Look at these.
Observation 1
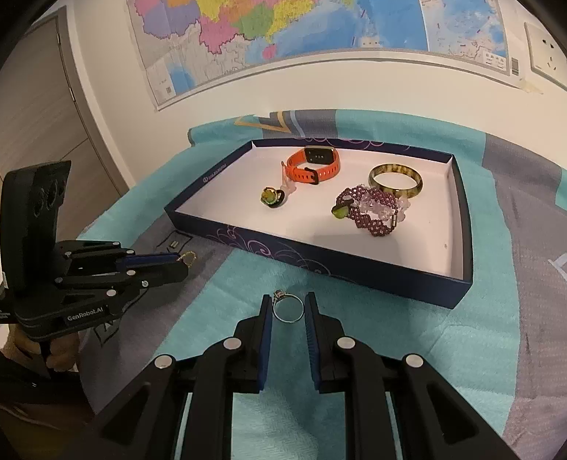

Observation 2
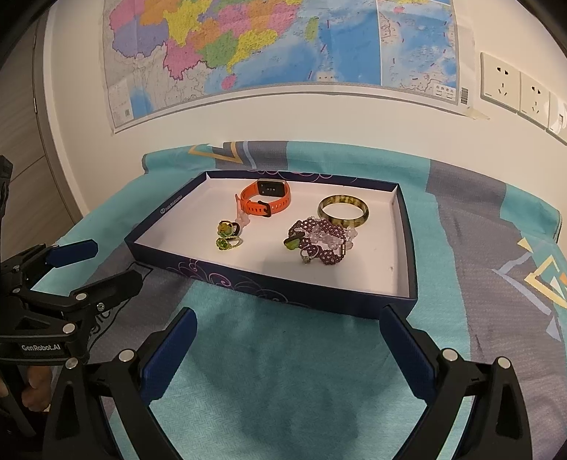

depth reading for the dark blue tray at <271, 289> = 169 millimeters
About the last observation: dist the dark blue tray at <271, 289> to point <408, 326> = 111 millimeters
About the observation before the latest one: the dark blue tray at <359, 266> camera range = 134 millimeters
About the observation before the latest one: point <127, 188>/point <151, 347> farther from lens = point <127, 188>
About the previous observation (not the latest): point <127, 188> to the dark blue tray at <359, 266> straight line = 1533 millimeters
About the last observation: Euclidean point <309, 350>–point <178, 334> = 95 millimeters
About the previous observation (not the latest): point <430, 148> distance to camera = 280 millimeters
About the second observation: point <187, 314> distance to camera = 96 millimeters
